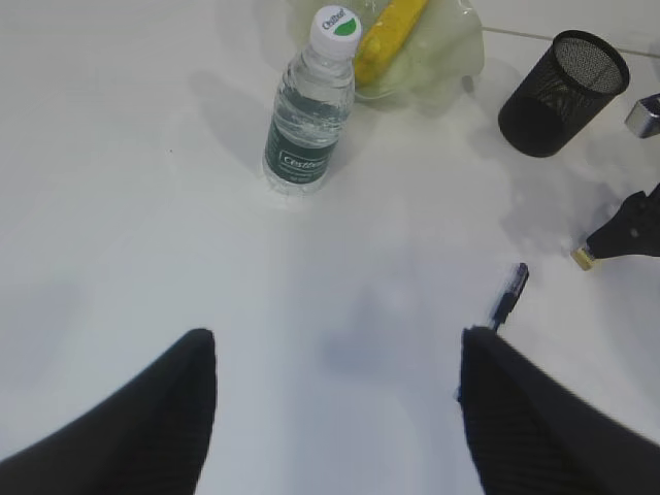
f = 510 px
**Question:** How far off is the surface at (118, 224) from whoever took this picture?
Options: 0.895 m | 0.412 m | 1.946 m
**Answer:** 0.412 m

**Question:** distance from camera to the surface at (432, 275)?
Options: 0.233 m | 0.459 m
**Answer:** 0.459 m

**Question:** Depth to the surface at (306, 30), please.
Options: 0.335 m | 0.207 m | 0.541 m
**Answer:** 0.541 m

